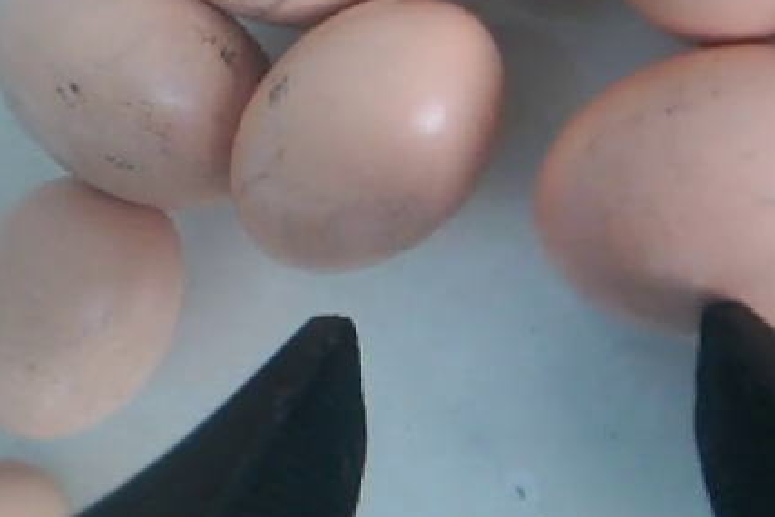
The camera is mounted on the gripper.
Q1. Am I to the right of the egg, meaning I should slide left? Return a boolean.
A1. False

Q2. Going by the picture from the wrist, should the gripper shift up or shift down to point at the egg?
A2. Up

